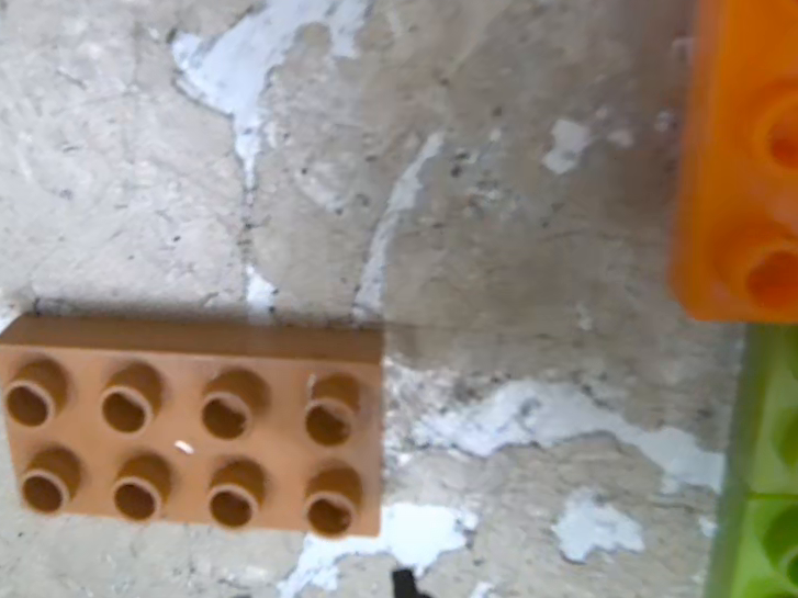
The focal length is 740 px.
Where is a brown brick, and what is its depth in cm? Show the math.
Pixel: (190, 433)
Edges: (2, 415), (382, 434)
Size in the image = √((382 − 2)² + (434 − 415)²) = 380 px
Real size ≈ 6.2 cm
Distance = focal length × real size ÷ size in the image = 740 × 6.2 ÷ 380 = 12.1 cm
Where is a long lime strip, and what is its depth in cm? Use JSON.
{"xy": [788, 589], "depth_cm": 11.2}
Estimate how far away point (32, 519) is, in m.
0.14
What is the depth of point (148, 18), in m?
0.11
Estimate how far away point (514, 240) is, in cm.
11.4
